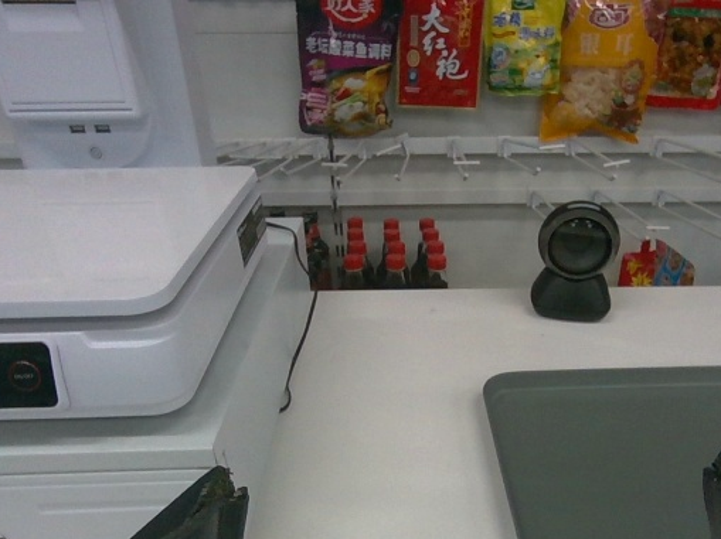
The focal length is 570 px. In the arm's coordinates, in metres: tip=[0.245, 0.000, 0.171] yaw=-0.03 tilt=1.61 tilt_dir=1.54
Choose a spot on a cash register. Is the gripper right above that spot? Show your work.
Cash register: at (98, 313)
Spot straight below the gripper: below the picture
Gap right in the picture ≈ -0.168 m
Gap up in the picture ≈ 0.185 m
Picture right, in the arm's axes = (cos(yaw), sin(yaw)) = (cos(-0.03), sin(-0.03)) = (1.000, -0.030)
Picture up, in the arm's axes = (-sin(yaw), cos(yaw)) = (0.030, 1.000)
Move = gap right * picture right + gap up * picture up = -0.168 * (1.000, -0.030) + 0.185 * (0.030, 1.000) = (-0.162, 0.190) m
New position = tip + move = (0.245, 0.000) + (-0.162, 0.190) = (0.083, 0.190) m
Length of the move = sqrt((-0.162)^2 + 0.190^2) = 0.250 m
Lined up (within 0.02 m)? 0.250 >= 0.02, so no
